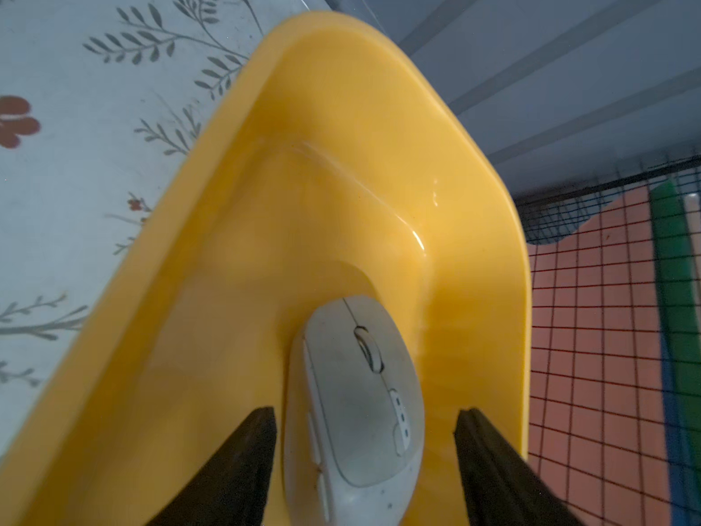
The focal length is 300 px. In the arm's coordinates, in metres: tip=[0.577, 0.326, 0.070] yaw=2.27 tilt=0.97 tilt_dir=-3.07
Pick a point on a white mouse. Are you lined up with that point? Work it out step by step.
White mouse: pixel (357, 361)
Spot straight below the gripper: (346, 415)
Offset right in the picture ≈ 0.006 m
Offset up in the picture ≈ 0.016 m
Picture right, in the arm's axes = (cos(yaw), sin(yaw)) = (cos(2.27), sin(2.27)) = (-0.644, 0.765)
Picture up, in the arm's axes = (-sin(yaw), cos(yaw)) = (-0.765, -0.644)
Move = offset right × picture right + offset up × picture up = 0.006 × (-0.644, 0.765) + 0.016 × (-0.765, -0.644) = (-0.016, -0.006) m
Target = tip + move = (0.577, 0.326) + (-0.016, -0.006) = (0.561, 0.320) m
Length of the move = √((-0.016)² + (-0.006)²) = 0.017 m
Lined up (within 0.02 m)? 0.017 < 0.02, so yes
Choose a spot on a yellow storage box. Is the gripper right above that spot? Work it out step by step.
Yellow storage box: pixel (325, 198)
Spot straight below the gripper: (346, 415)
Offset right in the picture ≈ 0.003 m
Offset up in the picture ≈ 0.088 m
Picture right, in the arm's axes = (cos(yaw), sin(yaw)) = (cos(2.27), sin(2.27)) = (-0.644, 0.765)
Picture up, in the arm's axes = (-sin(yaw), cos(yaw)) = (-0.765, -0.644)
Move = offset right × picture right + offset up × picture up = 0.003 × (-0.644, 0.765) + 0.088 × (-0.765, -0.644) = (-0.069, -0.054) m
Target = tip + move = (0.577, 0.326) + (-0.069, -0.054) = (0.508, 0.272) m
Length of the move = √((-0.069)² + (-0.054)²) = 0.088 m
Lined up (within 0.02 m)? 0.088 ≥ 0.02, so no
